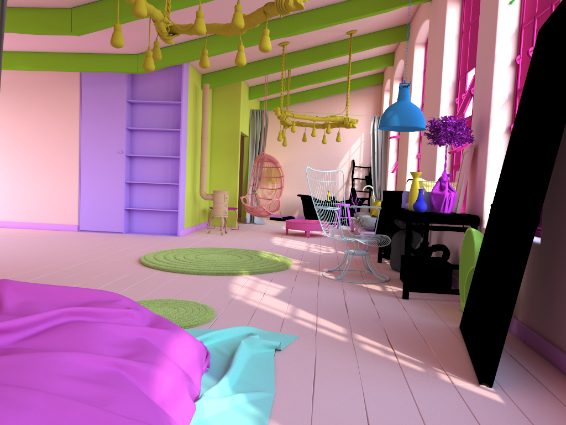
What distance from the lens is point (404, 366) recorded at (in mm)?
2878

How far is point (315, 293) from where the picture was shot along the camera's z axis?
4.70 m

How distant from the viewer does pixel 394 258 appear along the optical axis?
607cm

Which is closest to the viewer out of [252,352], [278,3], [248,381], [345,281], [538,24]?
[248,381]

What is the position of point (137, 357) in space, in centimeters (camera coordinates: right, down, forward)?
(-60, 58, 203)

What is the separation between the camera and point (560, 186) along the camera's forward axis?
10.0ft

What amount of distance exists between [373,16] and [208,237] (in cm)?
477

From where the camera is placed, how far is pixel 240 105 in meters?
10.6

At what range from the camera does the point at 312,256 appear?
23.0 feet

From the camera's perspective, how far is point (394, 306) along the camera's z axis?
428 centimetres

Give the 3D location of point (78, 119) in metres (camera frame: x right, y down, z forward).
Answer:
(-3.61, -1.74, 8.64)

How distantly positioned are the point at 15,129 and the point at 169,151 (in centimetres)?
276

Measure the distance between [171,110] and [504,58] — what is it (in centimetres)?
589

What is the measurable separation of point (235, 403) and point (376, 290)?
2907 millimetres

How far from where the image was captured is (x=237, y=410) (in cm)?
222

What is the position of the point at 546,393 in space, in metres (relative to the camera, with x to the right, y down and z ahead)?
(1.38, 0.92, 2.57)

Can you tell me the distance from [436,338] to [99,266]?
3819 mm

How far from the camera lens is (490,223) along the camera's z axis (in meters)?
3.57

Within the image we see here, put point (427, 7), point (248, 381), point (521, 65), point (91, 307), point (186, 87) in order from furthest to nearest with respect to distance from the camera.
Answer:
1. point (186, 87)
2. point (427, 7)
3. point (521, 65)
4. point (248, 381)
5. point (91, 307)

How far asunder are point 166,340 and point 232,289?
2.32 m

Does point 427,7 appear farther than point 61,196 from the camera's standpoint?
No

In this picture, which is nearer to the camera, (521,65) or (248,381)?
(248,381)

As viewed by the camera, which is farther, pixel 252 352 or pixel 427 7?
pixel 427 7
